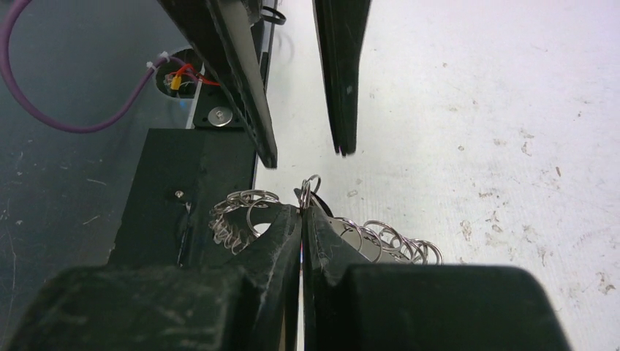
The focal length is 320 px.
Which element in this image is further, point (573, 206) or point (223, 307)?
point (573, 206)

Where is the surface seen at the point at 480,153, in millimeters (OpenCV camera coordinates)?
(204, -26, 372)

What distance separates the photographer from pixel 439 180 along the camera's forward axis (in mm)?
355

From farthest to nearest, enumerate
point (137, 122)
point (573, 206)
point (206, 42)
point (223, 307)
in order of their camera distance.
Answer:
point (137, 122)
point (573, 206)
point (206, 42)
point (223, 307)

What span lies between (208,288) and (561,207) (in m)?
0.419

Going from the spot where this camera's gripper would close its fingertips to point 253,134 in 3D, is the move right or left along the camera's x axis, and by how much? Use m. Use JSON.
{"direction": "left", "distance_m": 0.017}

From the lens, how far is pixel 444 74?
0.430 metres

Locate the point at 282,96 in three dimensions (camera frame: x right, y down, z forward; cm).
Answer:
(-3.3, -10.2, 41.3)

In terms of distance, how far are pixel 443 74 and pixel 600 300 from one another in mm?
303

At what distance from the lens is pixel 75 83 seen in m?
0.424

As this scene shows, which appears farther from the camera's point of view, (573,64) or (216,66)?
(573,64)

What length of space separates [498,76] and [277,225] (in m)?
0.443

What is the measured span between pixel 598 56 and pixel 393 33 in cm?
28.8

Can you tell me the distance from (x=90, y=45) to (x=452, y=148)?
52.1cm

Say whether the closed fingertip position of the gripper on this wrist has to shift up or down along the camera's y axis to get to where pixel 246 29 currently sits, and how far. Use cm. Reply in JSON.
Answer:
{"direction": "up", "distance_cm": 7.4}

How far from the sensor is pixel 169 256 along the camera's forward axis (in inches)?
12.42

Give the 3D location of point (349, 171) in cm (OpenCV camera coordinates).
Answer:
(4.7, -0.4, 36.1)

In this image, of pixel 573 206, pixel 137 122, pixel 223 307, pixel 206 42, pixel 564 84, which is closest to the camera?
pixel 223 307

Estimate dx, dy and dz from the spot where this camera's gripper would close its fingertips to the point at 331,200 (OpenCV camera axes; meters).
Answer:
(0.029, 0.010, 0.195)

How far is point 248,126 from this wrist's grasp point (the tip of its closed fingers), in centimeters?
5.2

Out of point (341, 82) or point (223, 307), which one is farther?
point (341, 82)

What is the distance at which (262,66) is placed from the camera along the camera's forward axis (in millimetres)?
436

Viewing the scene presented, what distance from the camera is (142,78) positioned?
427 millimetres

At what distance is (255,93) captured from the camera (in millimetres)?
113

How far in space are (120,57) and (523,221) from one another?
55.3 cm

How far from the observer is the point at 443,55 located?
447mm

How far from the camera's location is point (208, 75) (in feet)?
1.371
